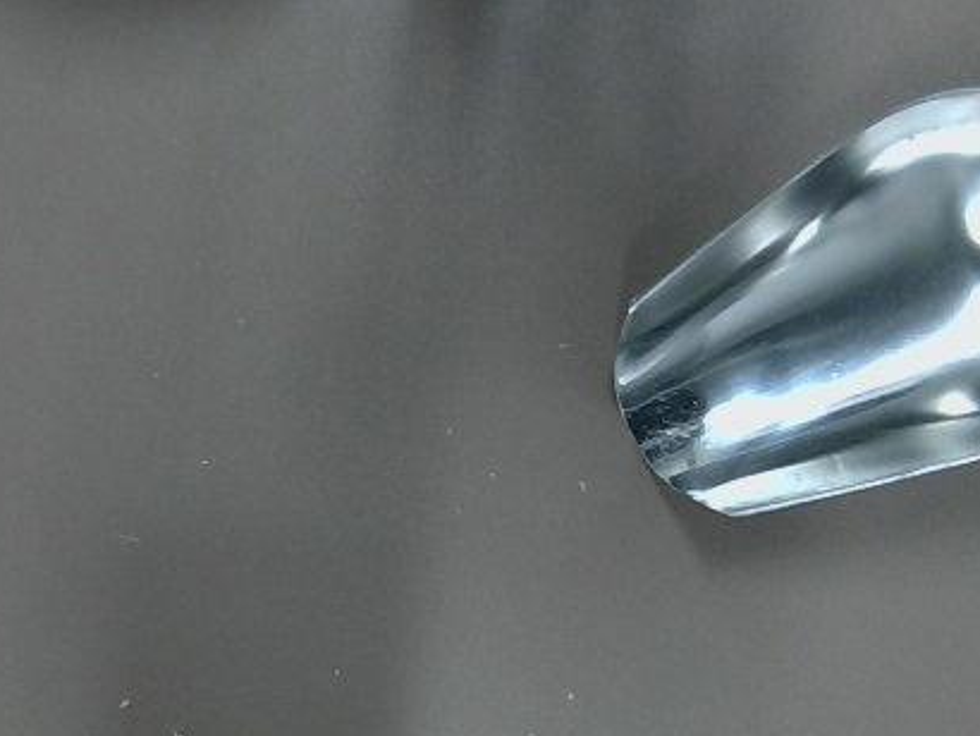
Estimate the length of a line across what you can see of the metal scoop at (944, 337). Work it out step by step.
Actual span: about 9.6 cm
Endpoints: (885, 119), (977, 458)
Span in the image = sqrt((977 - 885)^2 + (458 - 119)^2) = 351 px
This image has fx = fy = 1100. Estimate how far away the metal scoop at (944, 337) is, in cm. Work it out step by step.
Depth = focal length * actual span / span in the image = 1100 * 9.6 / 351 = 30.1 cm
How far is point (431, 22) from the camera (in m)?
0.340
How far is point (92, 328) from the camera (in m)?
0.337
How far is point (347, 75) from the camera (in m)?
0.340
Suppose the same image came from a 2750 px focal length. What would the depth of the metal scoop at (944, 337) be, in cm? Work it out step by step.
Depth = focal length * actual span / span in the image = 2750 * 9.6 / 351 = 75.2 cm
